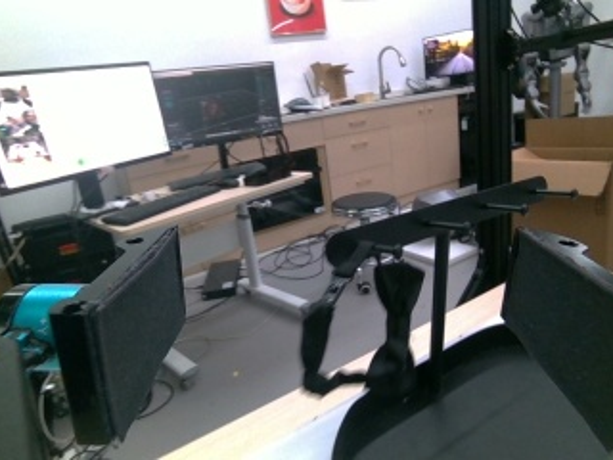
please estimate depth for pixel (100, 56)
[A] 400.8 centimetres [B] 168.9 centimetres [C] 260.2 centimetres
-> C
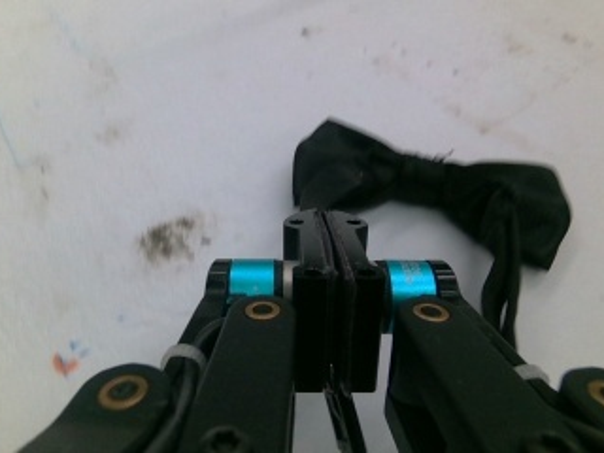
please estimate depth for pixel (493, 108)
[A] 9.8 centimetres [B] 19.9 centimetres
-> B
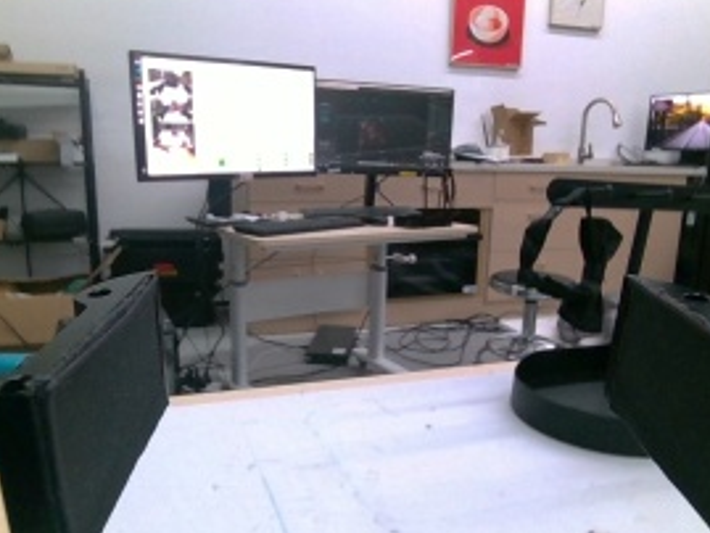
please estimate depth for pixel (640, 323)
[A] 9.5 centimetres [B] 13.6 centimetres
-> A
